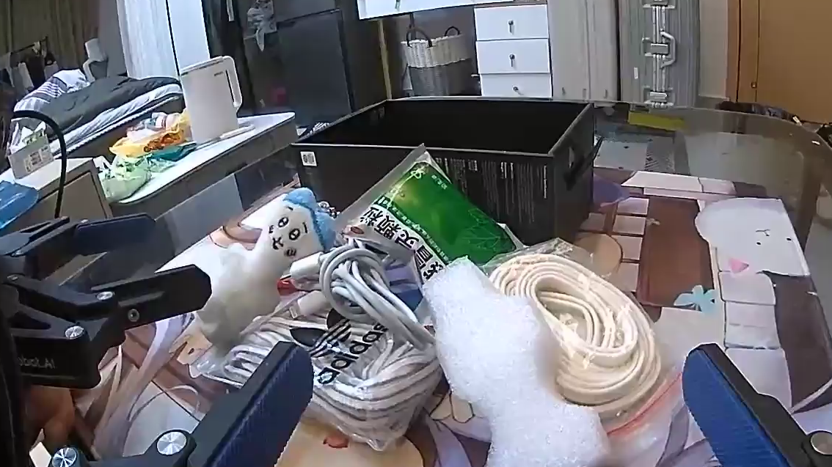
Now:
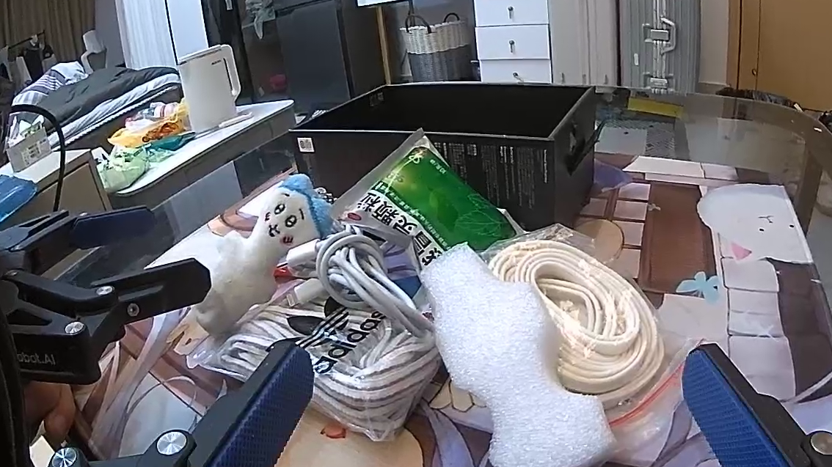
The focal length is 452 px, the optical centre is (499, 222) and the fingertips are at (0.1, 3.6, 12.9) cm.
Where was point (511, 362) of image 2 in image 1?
[509, 373]
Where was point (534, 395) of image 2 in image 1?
[531, 406]
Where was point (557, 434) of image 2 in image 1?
[553, 444]
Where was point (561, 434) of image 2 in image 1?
[557, 444]
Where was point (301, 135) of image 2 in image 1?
[304, 150]
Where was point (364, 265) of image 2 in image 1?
[366, 278]
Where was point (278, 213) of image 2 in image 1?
[282, 226]
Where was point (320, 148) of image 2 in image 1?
[322, 162]
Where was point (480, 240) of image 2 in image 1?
[481, 254]
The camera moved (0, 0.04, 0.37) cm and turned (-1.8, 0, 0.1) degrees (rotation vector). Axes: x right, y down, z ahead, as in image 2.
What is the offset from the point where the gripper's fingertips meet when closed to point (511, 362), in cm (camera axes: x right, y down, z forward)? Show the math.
Match in image 1: (509, 373)
Lens distortion: small
With the camera's turn undone = (509, 373) rotated by (1.8, 0, -0.1) degrees = (509, 357)
Parallax in y = 357 - 362 = -5 px, too small to triangulate
Depth by eye ~ 13.8 cm
Right of the camera = (x - centre x) * depth / focal length = (511 - 499) * 13.8 / 452 = 0.4 cm
Down from the camera = (y - centre y) * depth / focal length = (362 - 222) * 13.8 / 452 = 4.3 cm
Offset = (right, down, depth) - fingertips = (0.4, 4.3, 13.8) - (0.1, 3.6, 12.9) = (0.3, 0.7, 0.9) cm
Between the fingers? maybe
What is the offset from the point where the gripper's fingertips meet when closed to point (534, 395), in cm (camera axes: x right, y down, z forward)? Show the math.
Match in image 1: (531, 406)
Lens distortion: small
With the camera's turn undone = (531, 406) rotated by (1.8, 0, -0.1) degrees = (531, 390)
Parallax in y = 390 - 395 = -5 px, too small to triangulate
Depth by eye ~ 13.1 cm
Right of the camera ~ 1.1 cm
Down from the camera ~ 5.3 cm
Offset = (right, down, depth) - fingertips = (1.1, 5.3, 13.1) - (0.1, 3.6, 12.9) = (1.0, 1.7, 0.2) cm
Between the fingers? maybe
